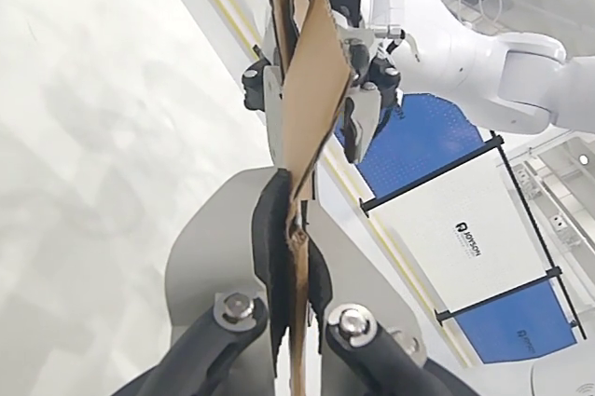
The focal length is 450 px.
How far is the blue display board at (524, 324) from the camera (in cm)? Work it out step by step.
True size ≈ 78.4 cm
Edges: (472, 344), (564, 310)
Size in the image = √((564 − 472)² + (344 − 310)²) = 98 px
Depth = focal length × true size ÷ size in the image = 450 × 78.4 ÷ 98 = 360.0 cm
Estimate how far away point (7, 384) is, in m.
0.202
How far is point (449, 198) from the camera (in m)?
3.370
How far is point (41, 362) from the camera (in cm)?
22.2
